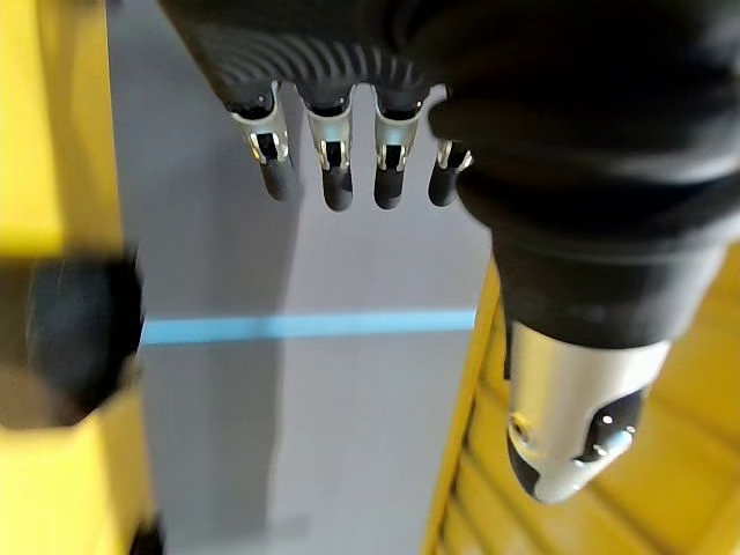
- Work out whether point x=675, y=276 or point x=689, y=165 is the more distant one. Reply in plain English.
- Point x=675, y=276 is more distant.
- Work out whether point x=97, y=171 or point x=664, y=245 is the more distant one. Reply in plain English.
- Point x=97, y=171 is more distant.
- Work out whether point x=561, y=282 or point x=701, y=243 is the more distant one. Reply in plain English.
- Point x=561, y=282 is more distant.
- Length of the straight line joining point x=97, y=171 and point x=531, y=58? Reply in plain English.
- I'd say 39.1 centimetres.
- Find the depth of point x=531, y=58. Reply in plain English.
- Looks like 5.8 centimetres.
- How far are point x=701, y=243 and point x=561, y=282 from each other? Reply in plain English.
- The distance is about 2.9 centimetres.
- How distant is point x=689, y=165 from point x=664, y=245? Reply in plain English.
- Close to 1.6 centimetres.
